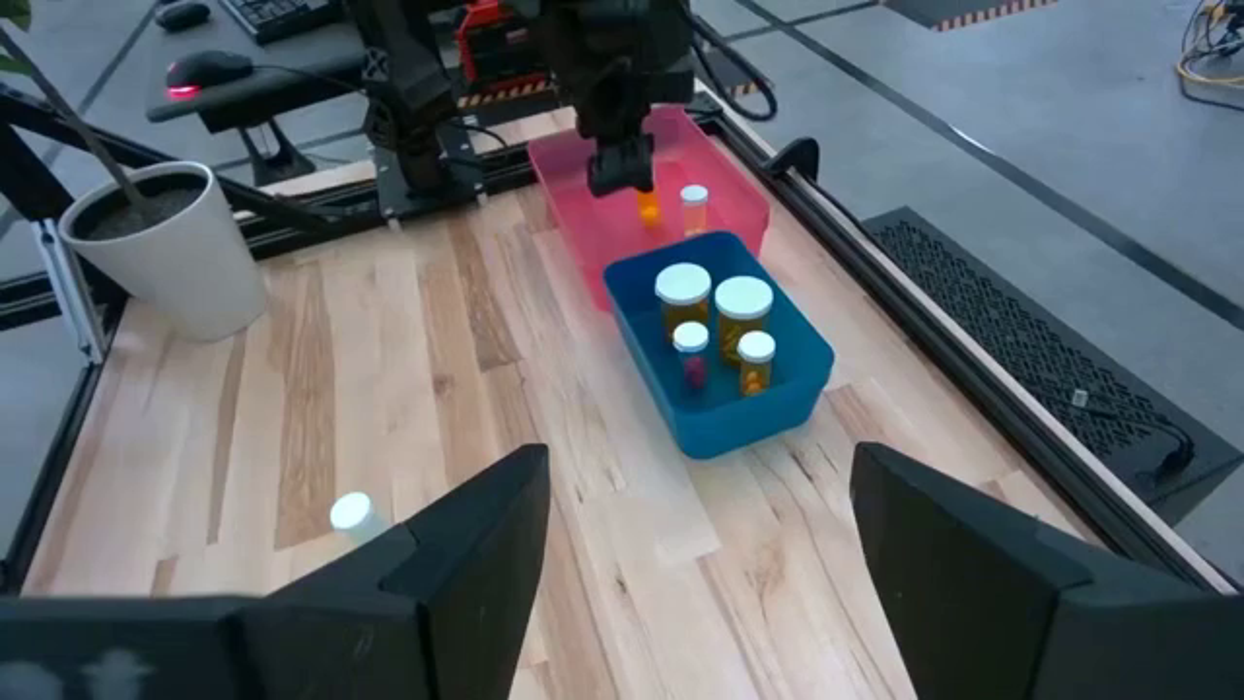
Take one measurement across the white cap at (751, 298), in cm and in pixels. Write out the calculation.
Actual size: about 4.5 cm
Endpoints: (716, 298), (772, 298)
Apparent size = 772 - 716 = 56 px
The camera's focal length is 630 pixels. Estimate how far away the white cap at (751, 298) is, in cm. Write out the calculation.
Depth = focal length * actual size / apparent size = 630 * 4.5 / 56 = 50.6 cm
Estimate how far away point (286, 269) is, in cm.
73.1
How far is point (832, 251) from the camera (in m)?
0.650
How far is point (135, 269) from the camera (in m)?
0.585
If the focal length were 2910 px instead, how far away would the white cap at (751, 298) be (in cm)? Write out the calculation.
Depth = focal length * actual size / apparent size = 2910 * 4.5 / 56 = 233.8 cm
